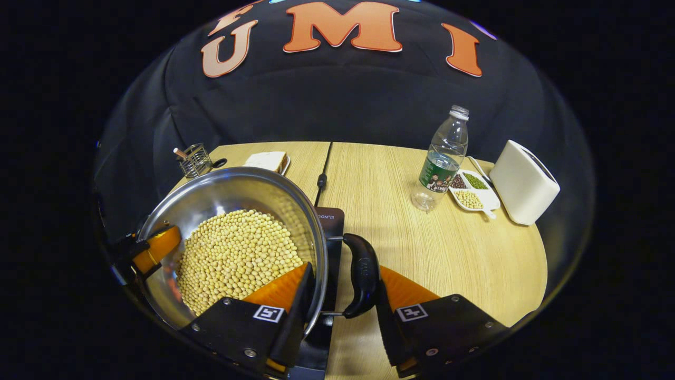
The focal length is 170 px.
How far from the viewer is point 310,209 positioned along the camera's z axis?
0.142 metres

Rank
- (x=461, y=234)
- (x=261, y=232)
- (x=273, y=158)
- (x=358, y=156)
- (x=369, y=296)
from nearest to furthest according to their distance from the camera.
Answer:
(x=369, y=296)
(x=261, y=232)
(x=461, y=234)
(x=273, y=158)
(x=358, y=156)

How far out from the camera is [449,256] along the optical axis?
0.223 meters

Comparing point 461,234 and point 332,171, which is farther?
point 332,171

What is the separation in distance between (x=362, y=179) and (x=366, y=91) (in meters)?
0.323

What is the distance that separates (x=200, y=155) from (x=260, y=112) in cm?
27.6

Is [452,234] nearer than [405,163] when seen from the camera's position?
Yes

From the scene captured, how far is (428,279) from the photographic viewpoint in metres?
0.199

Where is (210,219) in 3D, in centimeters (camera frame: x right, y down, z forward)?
(-19.9, 4.5, 20.5)

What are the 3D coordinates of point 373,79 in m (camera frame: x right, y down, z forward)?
(0.104, -0.389, 0.390)

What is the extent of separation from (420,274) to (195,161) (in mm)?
562

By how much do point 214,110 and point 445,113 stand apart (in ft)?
2.821

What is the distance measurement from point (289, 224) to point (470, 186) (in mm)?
411

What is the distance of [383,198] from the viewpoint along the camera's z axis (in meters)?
0.337

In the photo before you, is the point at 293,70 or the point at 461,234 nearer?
the point at 461,234

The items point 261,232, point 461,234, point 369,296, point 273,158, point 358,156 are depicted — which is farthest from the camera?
point 358,156

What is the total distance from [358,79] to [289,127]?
296 millimetres

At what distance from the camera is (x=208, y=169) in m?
0.369

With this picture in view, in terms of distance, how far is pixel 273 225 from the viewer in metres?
0.206

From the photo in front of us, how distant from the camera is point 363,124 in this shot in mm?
513

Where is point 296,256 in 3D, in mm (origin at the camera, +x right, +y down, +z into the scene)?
(-47, 81, 176)

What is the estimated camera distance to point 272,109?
48.0 cm

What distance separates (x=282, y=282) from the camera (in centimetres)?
10.2
